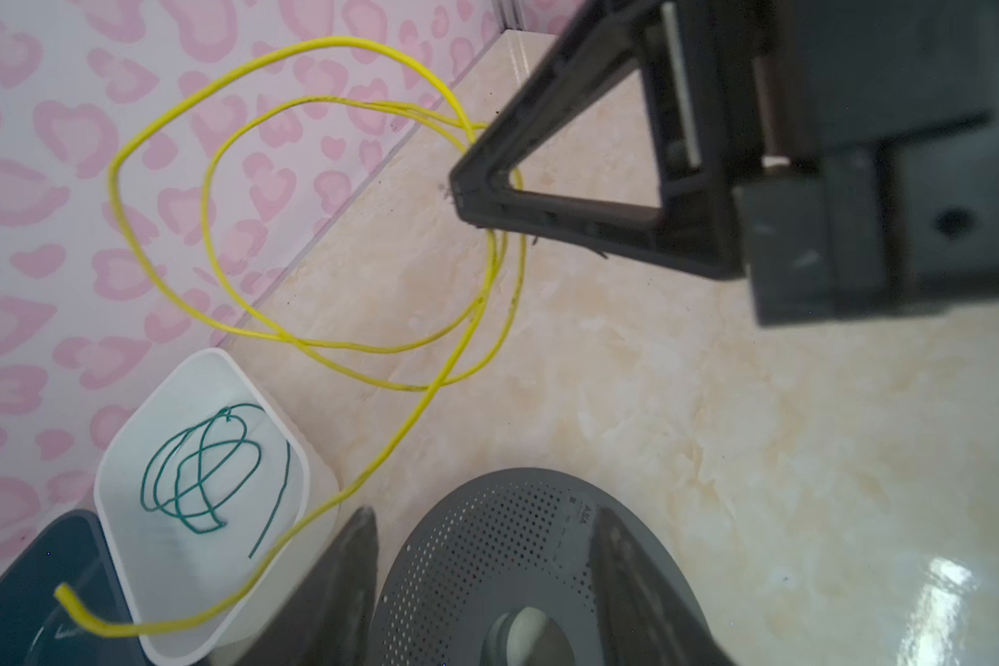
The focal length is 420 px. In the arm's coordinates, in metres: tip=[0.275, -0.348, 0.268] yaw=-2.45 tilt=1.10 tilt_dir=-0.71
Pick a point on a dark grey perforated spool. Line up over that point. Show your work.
Dark grey perforated spool: pixel (494, 555)
Going straight down, the gripper lands at: (592, 581)
Offset right in the picture ~ -0.052 m
Offset up in the picture ~ 0.012 m
Picture right, in the arm's axes = (cos(yaw), sin(yaw)) = (cos(-2.45), sin(-2.45)) = (-0.770, -0.638)
Picture up, in the arm's axes = (-sin(yaw), cos(yaw)) = (0.638, -0.770)
Move = offset right * picture right + offset up * picture up = -0.052 * (-0.770, -0.638) + 0.012 * (0.638, -0.770) = (0.048, 0.024) m
New position = tip + move = (0.275, -0.348) + (0.048, 0.024) = (0.323, -0.324) m
Distance to move = sqrt(0.048**2 + 0.024**2) = 0.054 m
Lined up to begin with (within 0.02 m)? 0.054 >= 0.02, so no
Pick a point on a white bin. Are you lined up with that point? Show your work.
White bin: pixel (182, 570)
Going straight down, the gripper lands at: (592, 581)
Offset right in the picture ~ -0.362 m
Offset up in the picture ~ 0.016 m
Picture right, in the arm's axes = (cos(yaw), sin(yaw)) = (cos(-2.45), sin(-2.45)) = (-0.770, -0.638)
Picture up, in the arm's axes = (-sin(yaw), cos(yaw)) = (0.638, -0.770)
Move = offset right * picture right + offset up * picture up = -0.362 * (-0.770, -0.638) + 0.016 * (0.638, -0.770) = (0.289, 0.219) m
New position = tip + move = (0.275, -0.348) + (0.289, 0.219) = (0.564, -0.129) m
Distance to move = sqrt(0.289**2 + 0.219**2) = 0.363 m
Lined up (within 0.02 m)? 0.363 >= 0.02, so no
